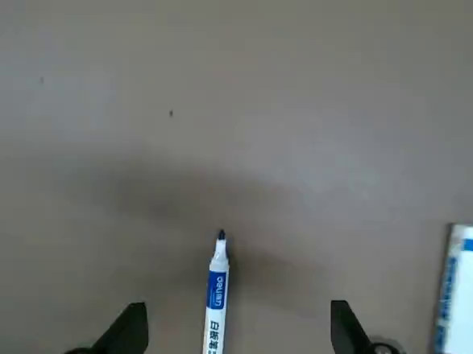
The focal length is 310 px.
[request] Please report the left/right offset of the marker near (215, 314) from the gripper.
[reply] Left: 2.4 centimeters
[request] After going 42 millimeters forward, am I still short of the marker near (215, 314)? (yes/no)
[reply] Yes
